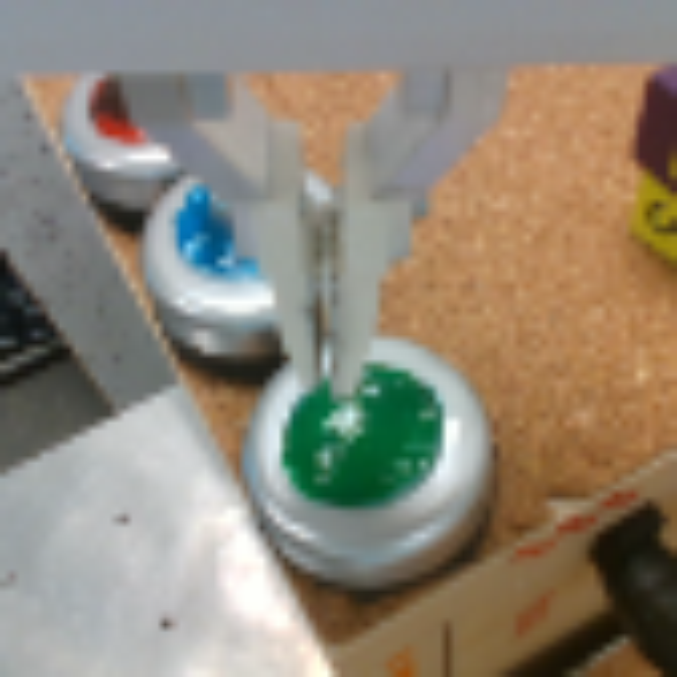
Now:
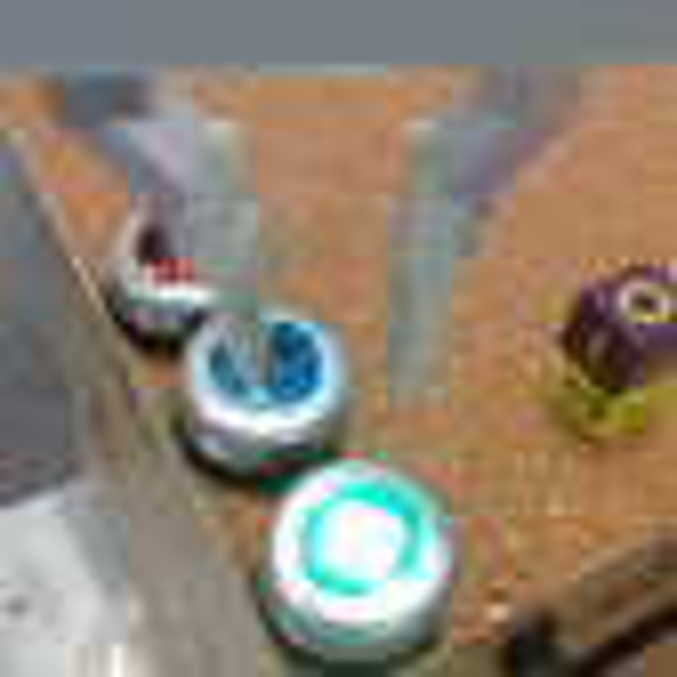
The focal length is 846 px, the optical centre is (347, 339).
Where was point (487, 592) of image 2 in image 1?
[550, 485]
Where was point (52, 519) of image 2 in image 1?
[150, 430]
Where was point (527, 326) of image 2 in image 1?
[601, 148]
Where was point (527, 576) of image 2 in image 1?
[604, 461]
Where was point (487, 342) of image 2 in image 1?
[547, 175]
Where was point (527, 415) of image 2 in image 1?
[602, 259]
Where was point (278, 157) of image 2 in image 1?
out of view
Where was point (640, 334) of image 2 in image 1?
out of view
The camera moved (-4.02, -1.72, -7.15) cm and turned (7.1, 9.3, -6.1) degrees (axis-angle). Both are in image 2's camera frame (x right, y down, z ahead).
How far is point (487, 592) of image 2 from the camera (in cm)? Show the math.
In image 1: (550, 485)
Lens distortion: small
Corrected for the turn = (550, 485) rotated by (-7.1, -9.3, 6.1) degrees = (391, 605)
Shift in x = 391 − 487 = -96 px
Pixels from centre = 391 − 347 = 44 px
Depth = (focal length × move right − pixels from centre × move ahead) / shift = (846 × (-4.02) − 44 × (-7.15)) / (-96) = (-3400.92 − (-314.6)) / (-96) = -3086.32 / (-96) = 32.1 cm
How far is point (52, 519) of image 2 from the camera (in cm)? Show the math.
In image 1: (150, 430)
Lens distortion: small
Corrected for the turn = (150, 430) rotated by (-7.1, -9.3, 6.1) degrees = (-23, 515)
Shift in x = -23 − 52 = -75 px
Pixels from centre = -23 − 347 = -370 px
Depth = (focal length × move right − pixels from centre × move ahead) / shift = (846 × (-4.02) − (-370) × (-7.15)) / (-75) = (-3400.92 − 2645.5) / (-75) = -6046.42 / (-75) = 80.6 cm
